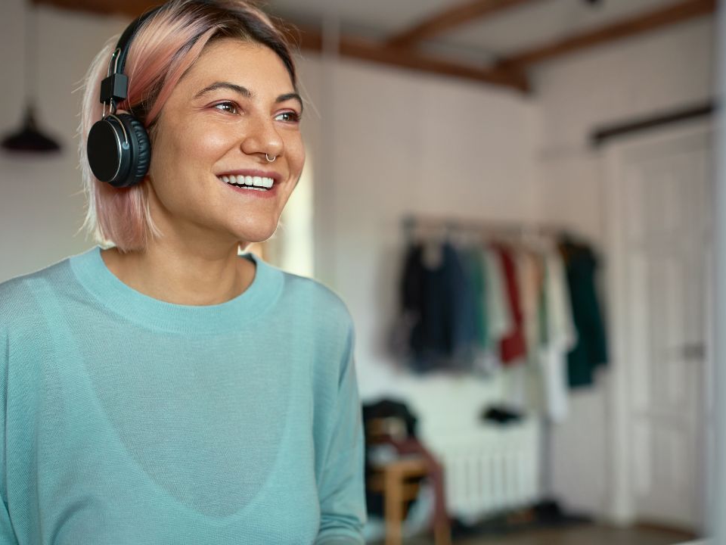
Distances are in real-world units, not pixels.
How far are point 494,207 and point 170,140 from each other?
3.14 metres

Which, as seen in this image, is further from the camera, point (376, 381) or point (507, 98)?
point (507, 98)

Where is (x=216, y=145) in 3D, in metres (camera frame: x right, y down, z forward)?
(-0.12, -0.10, 0.63)

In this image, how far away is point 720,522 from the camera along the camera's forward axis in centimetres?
104

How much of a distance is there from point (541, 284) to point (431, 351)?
2.15 ft

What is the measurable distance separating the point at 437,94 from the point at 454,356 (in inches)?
46.4

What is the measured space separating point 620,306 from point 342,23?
5.89ft

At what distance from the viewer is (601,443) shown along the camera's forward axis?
138 inches

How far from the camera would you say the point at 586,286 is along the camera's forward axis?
340 cm

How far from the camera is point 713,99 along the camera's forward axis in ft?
10.1

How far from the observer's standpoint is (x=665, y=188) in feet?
10.8

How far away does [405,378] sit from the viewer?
3261 millimetres

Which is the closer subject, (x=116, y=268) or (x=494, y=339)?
(x=116, y=268)

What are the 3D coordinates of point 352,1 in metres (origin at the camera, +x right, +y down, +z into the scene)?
(-0.03, -0.80, 2.34)

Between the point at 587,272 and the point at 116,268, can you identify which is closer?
the point at 116,268

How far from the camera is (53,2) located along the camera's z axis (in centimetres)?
87

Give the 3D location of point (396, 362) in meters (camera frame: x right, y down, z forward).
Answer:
(0.14, 0.37, 3.22)

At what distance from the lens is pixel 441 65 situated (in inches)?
135

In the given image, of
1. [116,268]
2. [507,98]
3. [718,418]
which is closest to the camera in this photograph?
[116,268]

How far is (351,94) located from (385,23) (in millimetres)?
385

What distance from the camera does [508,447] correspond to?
141 inches

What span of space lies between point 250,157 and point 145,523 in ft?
1.00

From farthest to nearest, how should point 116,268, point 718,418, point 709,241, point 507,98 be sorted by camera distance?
1. point 507,98
2. point 709,241
3. point 718,418
4. point 116,268
